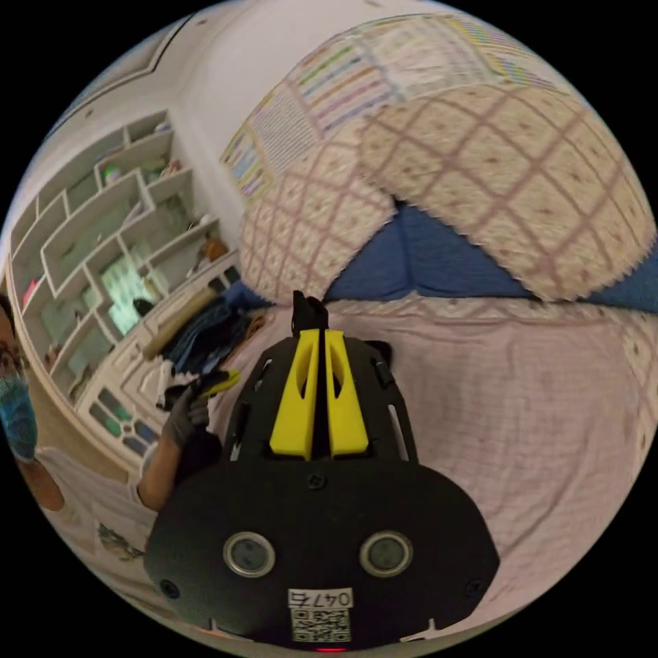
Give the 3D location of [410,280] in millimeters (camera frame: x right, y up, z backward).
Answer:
(312, 210, -719)

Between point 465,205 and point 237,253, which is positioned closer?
point 465,205

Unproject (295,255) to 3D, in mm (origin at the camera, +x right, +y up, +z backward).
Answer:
(-185, 393, -919)

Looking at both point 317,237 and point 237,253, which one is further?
point 237,253

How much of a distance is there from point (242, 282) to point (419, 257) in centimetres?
142.9

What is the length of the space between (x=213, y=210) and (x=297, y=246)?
164.7cm

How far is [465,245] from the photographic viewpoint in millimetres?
450

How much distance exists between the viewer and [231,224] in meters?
1.696

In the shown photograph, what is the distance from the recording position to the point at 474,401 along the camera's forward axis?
330 millimetres

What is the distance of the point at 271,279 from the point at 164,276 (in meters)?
1.819

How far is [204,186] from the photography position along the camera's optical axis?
57.42 inches

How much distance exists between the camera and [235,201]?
65.78 inches

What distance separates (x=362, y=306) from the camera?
2.740 ft

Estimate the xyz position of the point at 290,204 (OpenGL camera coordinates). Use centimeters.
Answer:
(-21.4, 65.2, -84.1)

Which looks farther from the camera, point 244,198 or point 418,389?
point 244,198

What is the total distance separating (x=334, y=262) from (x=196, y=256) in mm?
2316

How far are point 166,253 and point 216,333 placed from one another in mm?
1475

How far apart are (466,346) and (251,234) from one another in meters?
1.385

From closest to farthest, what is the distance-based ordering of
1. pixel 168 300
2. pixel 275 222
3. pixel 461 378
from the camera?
pixel 461 378 → pixel 275 222 → pixel 168 300

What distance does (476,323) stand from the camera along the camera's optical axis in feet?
1.565

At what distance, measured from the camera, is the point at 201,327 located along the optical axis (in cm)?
92.3

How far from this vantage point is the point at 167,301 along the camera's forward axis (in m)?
1.469

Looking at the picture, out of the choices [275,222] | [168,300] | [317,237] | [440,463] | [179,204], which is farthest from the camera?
[179,204]
